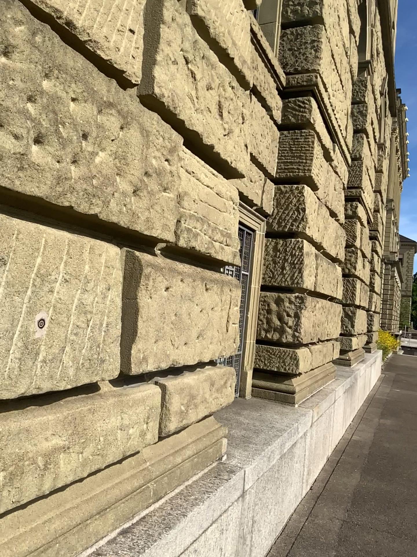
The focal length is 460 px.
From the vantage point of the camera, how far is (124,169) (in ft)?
5.03

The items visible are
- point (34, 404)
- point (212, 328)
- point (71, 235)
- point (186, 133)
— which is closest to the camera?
point (34, 404)

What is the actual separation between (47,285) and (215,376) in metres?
1.34

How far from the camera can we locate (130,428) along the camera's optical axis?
162cm

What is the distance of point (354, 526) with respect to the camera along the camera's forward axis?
347cm

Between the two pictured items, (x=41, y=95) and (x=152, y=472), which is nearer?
(x=41, y=95)

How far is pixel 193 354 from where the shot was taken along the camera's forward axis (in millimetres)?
2031

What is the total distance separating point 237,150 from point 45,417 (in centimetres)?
177

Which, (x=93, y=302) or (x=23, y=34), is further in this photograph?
(x=93, y=302)

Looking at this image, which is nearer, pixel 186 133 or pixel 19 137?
pixel 19 137

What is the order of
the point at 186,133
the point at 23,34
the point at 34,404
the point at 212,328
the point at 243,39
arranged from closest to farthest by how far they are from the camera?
the point at 23,34 < the point at 34,404 < the point at 186,133 < the point at 212,328 < the point at 243,39

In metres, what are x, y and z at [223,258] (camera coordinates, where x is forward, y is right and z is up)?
(2.41, 0.08, 0.07)

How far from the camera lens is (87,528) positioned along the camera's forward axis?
146 cm

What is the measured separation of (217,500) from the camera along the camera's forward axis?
2.12 metres

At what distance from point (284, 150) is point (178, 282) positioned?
278 centimetres

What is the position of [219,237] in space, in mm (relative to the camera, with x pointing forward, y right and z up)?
(2332, 59, 177)

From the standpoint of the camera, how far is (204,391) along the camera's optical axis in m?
2.27

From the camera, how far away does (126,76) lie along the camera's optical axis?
1581mm

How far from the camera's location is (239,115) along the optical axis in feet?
8.33

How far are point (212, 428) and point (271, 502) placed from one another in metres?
0.92

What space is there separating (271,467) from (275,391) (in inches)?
49.7

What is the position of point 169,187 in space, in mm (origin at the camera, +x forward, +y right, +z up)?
(1857, -153, 341)

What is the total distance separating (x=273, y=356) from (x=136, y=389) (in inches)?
107
